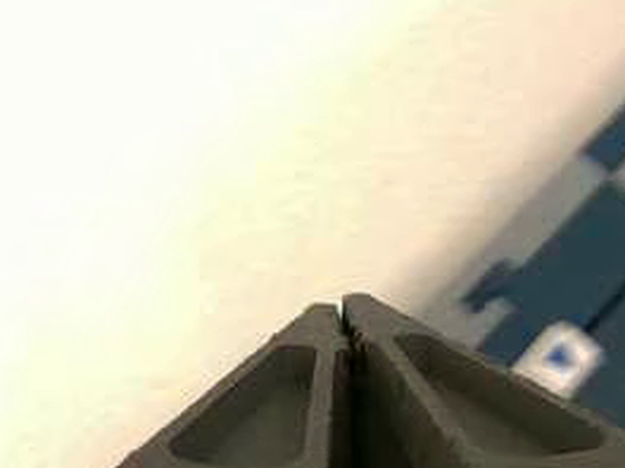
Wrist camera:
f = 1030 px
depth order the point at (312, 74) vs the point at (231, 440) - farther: the point at (312, 74)
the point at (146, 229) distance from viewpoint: 356 millimetres
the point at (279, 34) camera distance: 382 millimetres
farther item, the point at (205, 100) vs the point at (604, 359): the point at (205, 100)
